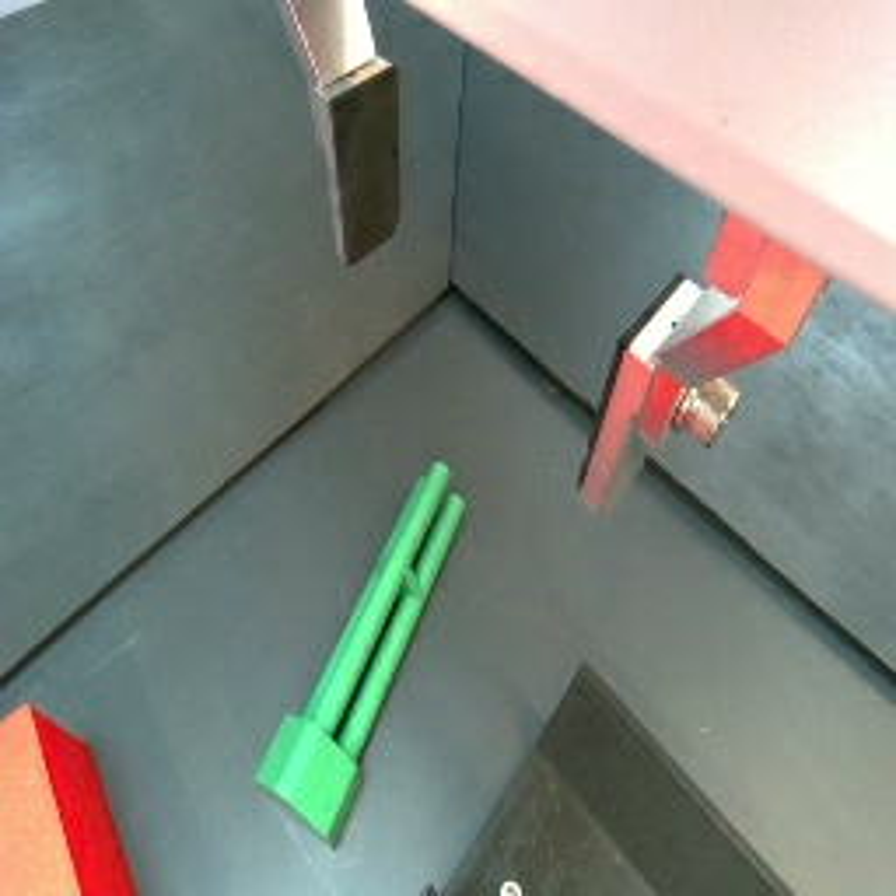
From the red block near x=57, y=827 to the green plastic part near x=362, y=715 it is 12.2 cm.
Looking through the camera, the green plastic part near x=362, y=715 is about 26.0 cm away.
